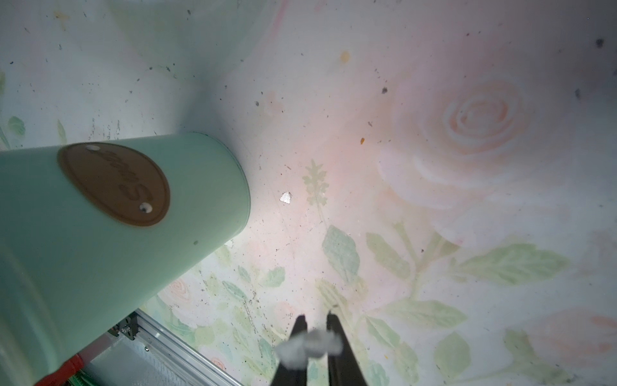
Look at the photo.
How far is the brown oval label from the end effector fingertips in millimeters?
123mm

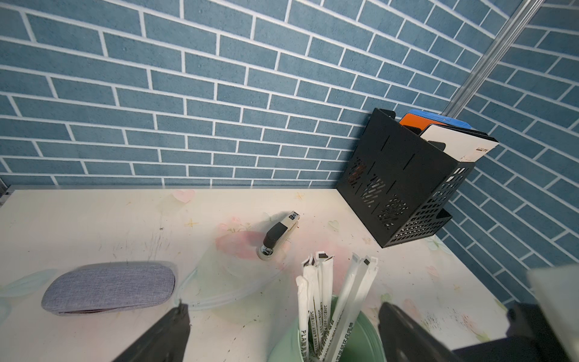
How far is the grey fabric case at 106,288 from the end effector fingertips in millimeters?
348mm

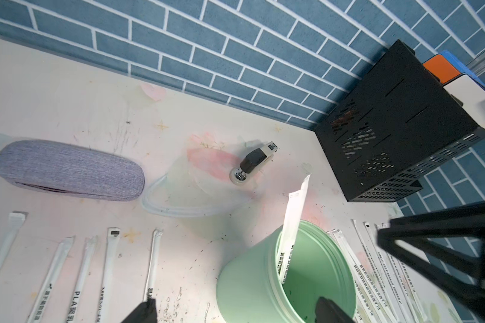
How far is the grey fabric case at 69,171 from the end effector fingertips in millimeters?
280mm

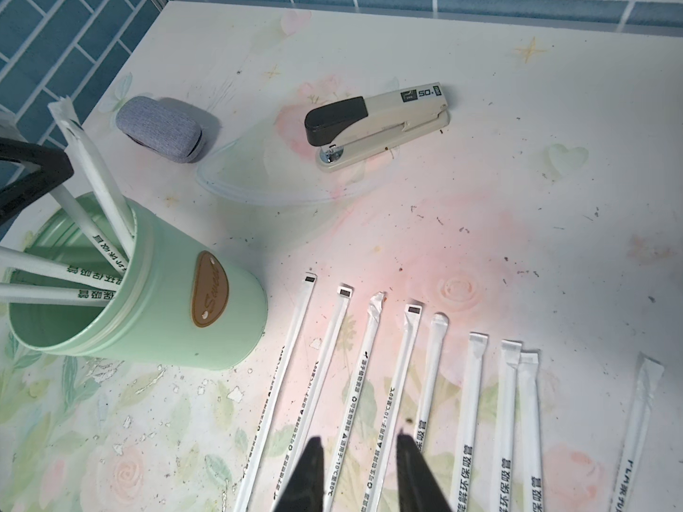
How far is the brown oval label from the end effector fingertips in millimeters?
199mm

